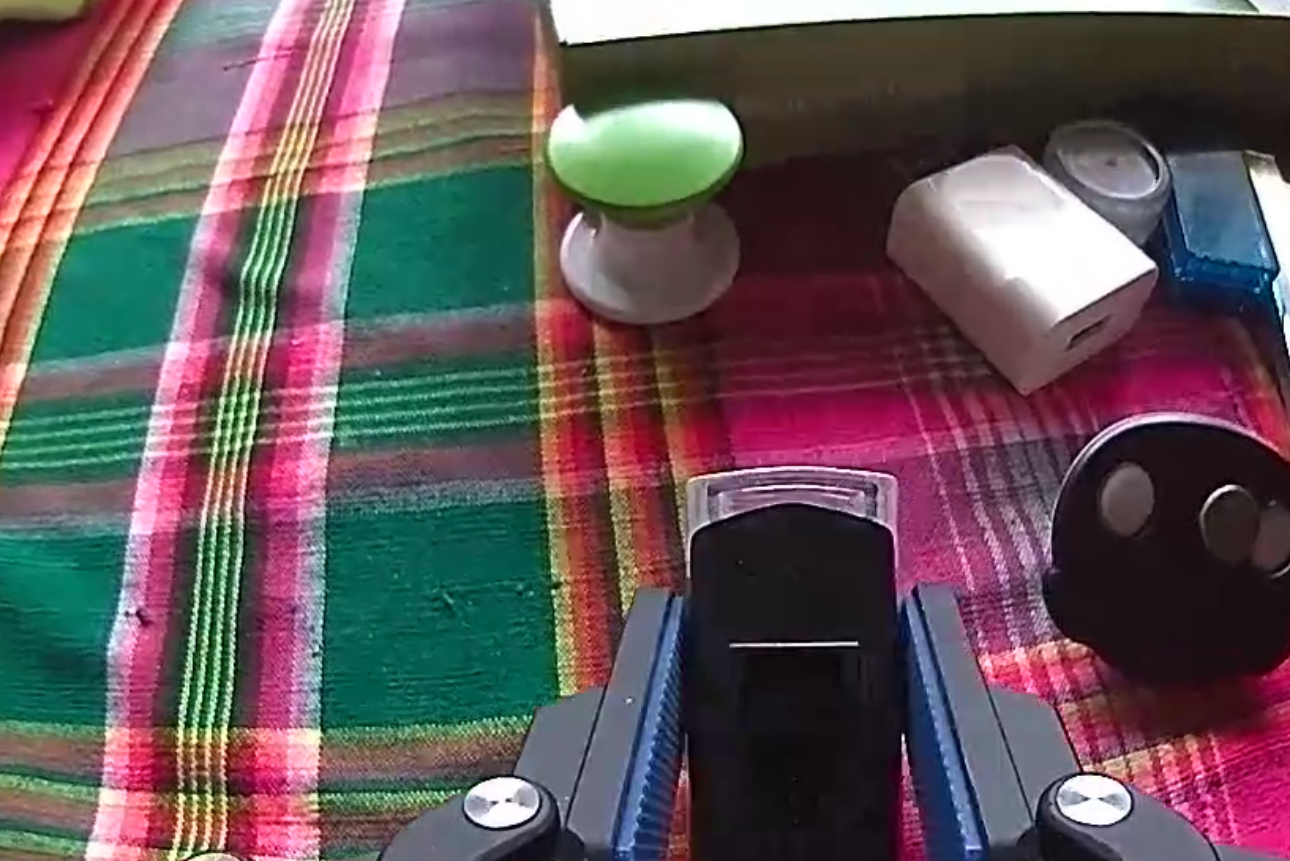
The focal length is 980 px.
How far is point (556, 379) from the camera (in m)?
0.167
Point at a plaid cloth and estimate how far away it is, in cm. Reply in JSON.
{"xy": [158, 463], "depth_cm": 14.9}
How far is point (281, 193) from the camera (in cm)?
18.9
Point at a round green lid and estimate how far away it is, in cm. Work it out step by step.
Pixel: (632, 157)
Edge pixels: (549, 163), (743, 151)
Apparent size = √((743 - 549)² + (163 - 151)²) = 194 px
Actual size ≈ 3.2 cm
Distance from the camera = focal length · actual size / apparent size = 980 · 3.2 / 194 = 16.2 cm
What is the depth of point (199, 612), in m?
0.133
